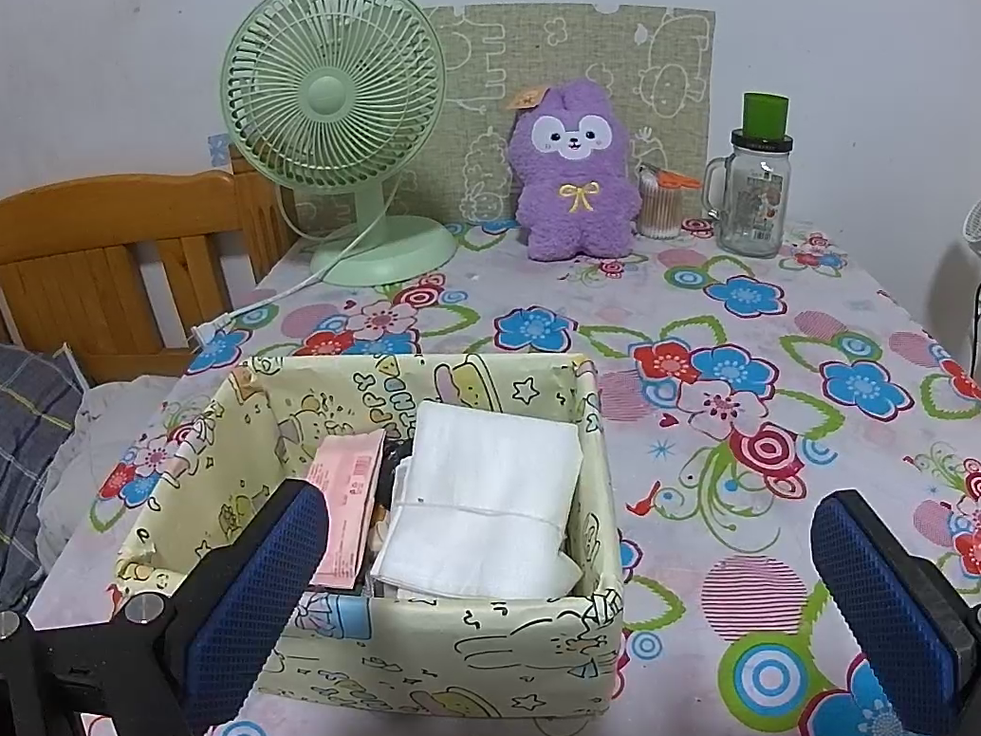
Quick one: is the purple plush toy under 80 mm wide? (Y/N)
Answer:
N
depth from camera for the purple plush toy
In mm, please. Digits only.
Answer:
646
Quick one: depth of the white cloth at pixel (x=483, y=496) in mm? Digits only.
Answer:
227
